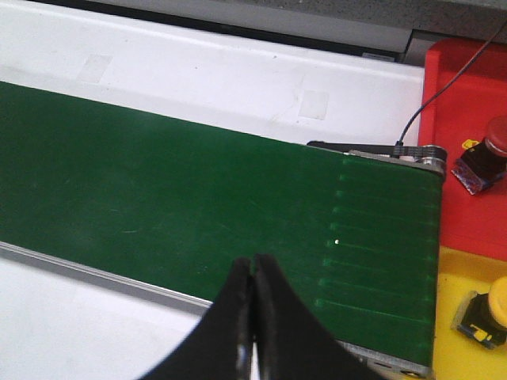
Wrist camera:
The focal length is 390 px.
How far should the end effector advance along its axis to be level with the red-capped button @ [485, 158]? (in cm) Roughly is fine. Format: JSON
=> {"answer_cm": 24}
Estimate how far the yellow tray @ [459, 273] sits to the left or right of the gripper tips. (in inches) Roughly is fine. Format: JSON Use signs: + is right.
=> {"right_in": 7}
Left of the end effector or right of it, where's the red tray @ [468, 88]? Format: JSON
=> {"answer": "right"}
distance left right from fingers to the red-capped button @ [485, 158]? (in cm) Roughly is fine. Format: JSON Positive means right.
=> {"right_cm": 20}
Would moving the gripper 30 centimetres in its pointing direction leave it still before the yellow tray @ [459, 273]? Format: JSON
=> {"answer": false}
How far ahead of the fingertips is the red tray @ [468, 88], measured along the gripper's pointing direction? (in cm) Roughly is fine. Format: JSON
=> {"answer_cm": 36}
